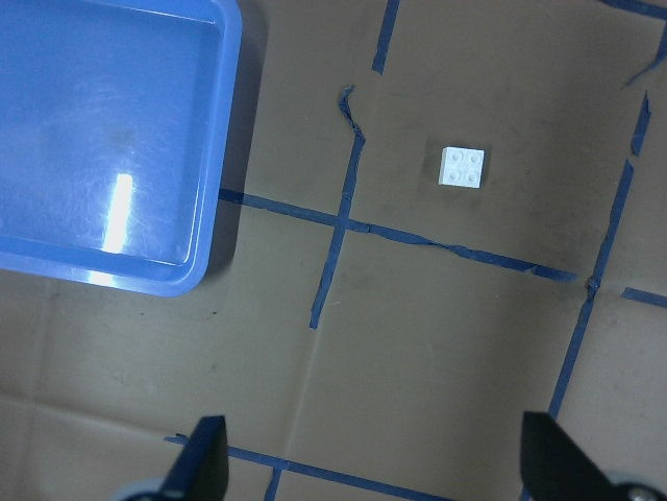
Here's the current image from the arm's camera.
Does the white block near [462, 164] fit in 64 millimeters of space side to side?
yes

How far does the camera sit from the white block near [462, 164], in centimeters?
40.6 centimeters

